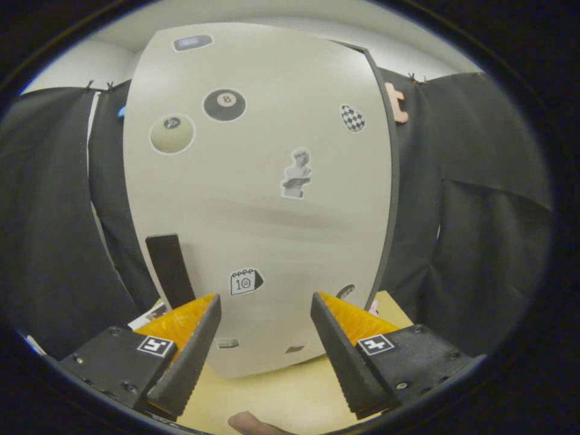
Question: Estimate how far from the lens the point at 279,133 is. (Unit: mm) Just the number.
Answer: 155

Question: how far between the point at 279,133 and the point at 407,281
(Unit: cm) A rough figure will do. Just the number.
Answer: 121

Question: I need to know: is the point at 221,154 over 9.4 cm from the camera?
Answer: yes

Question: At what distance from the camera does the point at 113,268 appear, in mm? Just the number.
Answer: 657

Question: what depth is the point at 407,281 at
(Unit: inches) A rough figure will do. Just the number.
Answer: 38

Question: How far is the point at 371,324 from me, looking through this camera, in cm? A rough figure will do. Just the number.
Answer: 9

